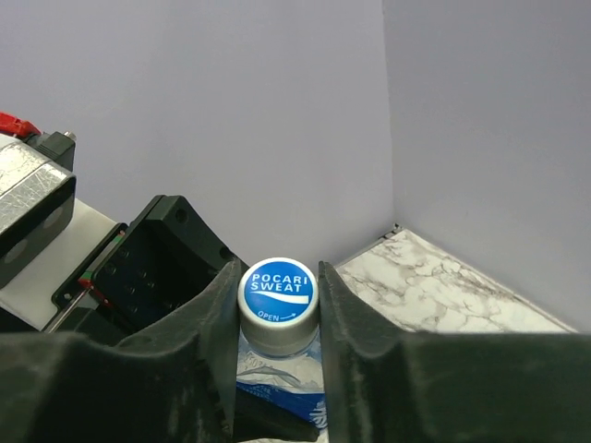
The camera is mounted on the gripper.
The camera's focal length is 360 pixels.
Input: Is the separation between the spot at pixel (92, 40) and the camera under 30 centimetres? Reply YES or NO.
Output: NO.
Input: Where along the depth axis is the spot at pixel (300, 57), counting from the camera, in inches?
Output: 25.4
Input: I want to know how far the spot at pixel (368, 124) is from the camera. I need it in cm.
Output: 80.1
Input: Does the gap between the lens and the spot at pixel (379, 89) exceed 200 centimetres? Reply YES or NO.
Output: NO.
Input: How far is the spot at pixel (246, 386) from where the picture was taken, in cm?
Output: 16.3
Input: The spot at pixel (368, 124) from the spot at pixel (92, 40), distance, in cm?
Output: 53.9
